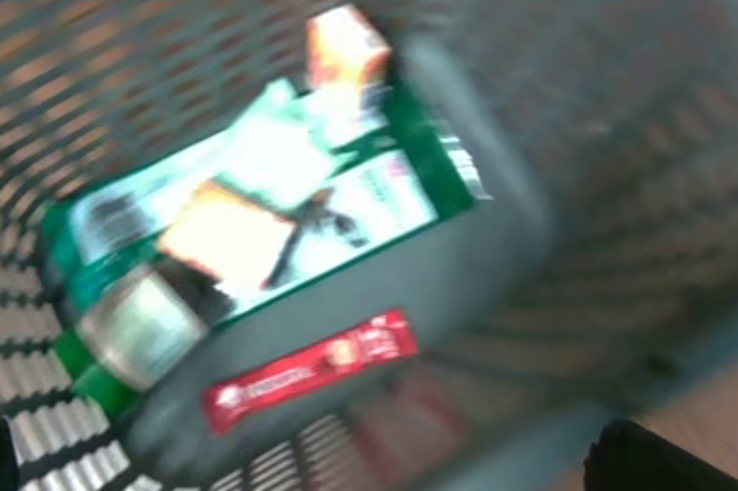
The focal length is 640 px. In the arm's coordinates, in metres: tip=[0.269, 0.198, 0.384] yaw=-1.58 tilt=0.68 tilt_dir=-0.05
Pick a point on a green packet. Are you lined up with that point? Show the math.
Green packet: pixel (410, 200)
Where the gripper would land if it went straight down: (277, 392)
Error right in the picture ≈ 0.098 m
Error up in the picture ≈ 0.142 m
Picture right, in the arm's axes = (cos(yaw), sin(yaw)) = (cos(-1.58), sin(-1.58)) = (-0.009, -1.000)
Picture up, in the arm's axes = (-sin(yaw), cos(yaw)) = (1.000, -0.009)
Move = error right * picture right + error up * picture up = 0.098 * (-0.009, -1.000) + 0.142 * (1.000, -0.009) = (0.141, -0.099) m
New position = tip + move = (0.269, 0.198) + (0.141, -0.099) = (0.410, 0.099) m
Distance to move = sqrt(0.141^2 + (-0.099)^2) = 0.172 m
Lined up (within 0.02 m)? 0.172 >= 0.02, so no
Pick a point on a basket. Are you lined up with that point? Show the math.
Basket: pixel (645, 132)
Where the gripper would land if it went straight down: (277, 392)
Error right in the picture ≈ 0.209 m
Error up in the picture ≈ 0.150 m
Picture right, in the arm's axes = (cos(yaw), sin(yaw)) = (cos(-1.58), sin(-1.58)) = (-0.009, -1.000)
Picture up, in the arm's axes = (-sin(yaw), cos(yaw)) = (1.000, -0.009)
Move = error right * picture right + error up * picture up = 0.209 * (-0.009, -1.000) + 0.150 * (1.000, -0.009) = (0.148, -0.210) m
New position = tip + move = (0.269, 0.198) + (0.148, -0.210) = (0.417, -0.012) m
Distance to move = sqrt(0.148^2 + (-0.210)^2) = 0.257 m
Lined up (within 0.02 m)? 0.257 >= 0.02, so no
